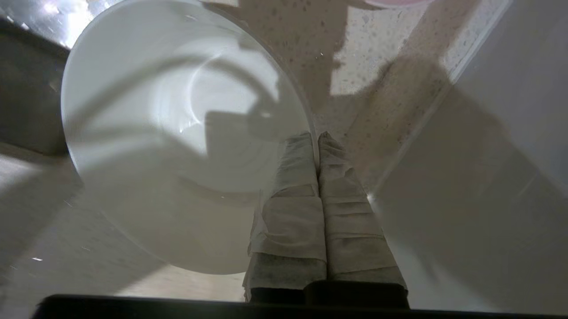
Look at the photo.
The distance from the camera to the point at (130,248) comes out to 0.218 metres.
